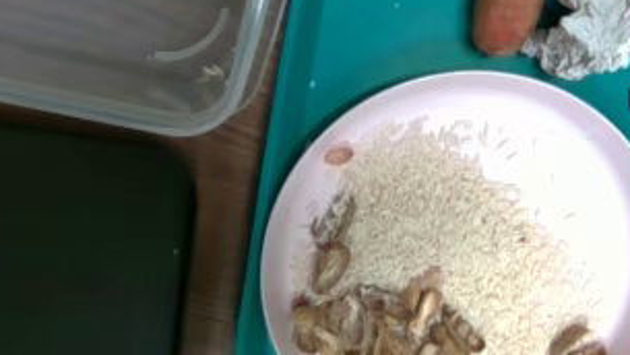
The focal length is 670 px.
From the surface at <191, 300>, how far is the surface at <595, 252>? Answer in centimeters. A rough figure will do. 19 centimeters
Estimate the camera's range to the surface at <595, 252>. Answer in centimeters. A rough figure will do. 31 centimeters
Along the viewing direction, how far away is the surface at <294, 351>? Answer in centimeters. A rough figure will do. 31 centimeters
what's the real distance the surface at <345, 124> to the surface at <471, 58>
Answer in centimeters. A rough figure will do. 7 centimeters
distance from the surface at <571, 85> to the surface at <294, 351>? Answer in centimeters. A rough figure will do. 18 centimeters
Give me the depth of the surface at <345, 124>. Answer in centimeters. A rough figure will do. 30 centimeters
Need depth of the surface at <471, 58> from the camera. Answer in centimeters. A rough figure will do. 31 centimeters
